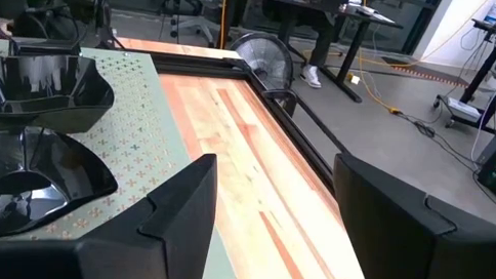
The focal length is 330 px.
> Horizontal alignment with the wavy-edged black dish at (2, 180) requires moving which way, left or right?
left
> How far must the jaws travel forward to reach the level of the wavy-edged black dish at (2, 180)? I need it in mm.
76 millimeters
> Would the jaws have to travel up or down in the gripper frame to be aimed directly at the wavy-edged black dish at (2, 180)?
down
